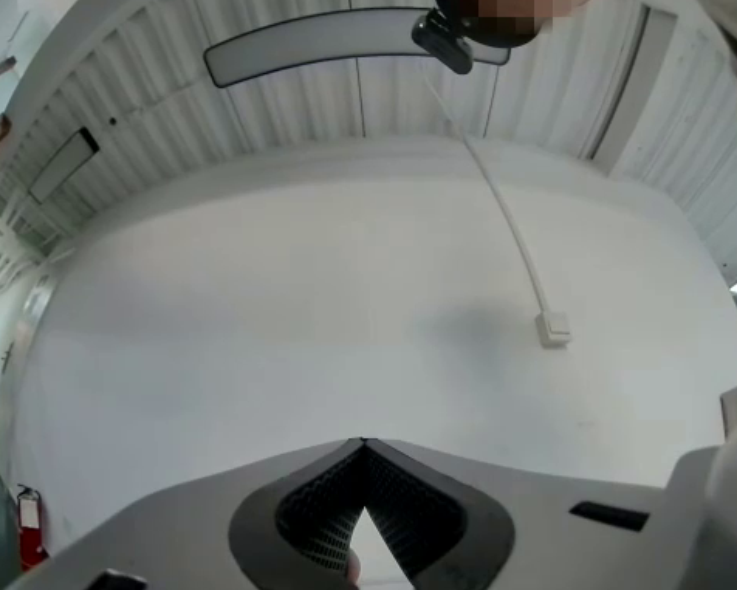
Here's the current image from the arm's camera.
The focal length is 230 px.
Operator: Is the surface at (279, 435) set back farther from the camera than the surface at (200, 254)? Reply YES or NO.
Robot: NO
Operator: What distance separates the surface at (208, 349) from the camera? [cm] Round it. Just the number.
Robot: 60
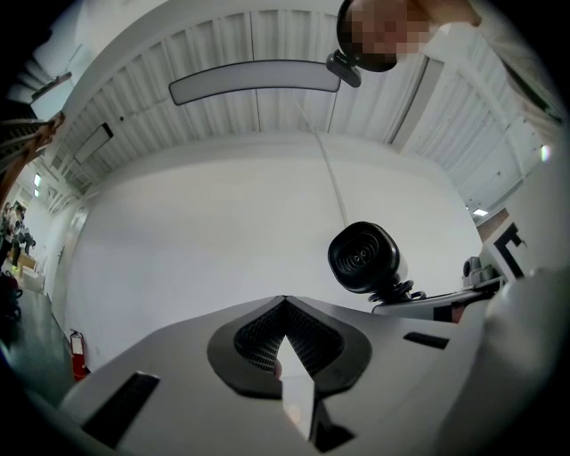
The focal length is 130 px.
Operator: Is the surface at (196, 269) set back farther from the camera than the surface at (171, 200)? Reply YES or NO.
Robot: NO
Operator: What distance separates the surface at (198, 287) from the camera? [cm] Round it. Just the number.
Robot: 53
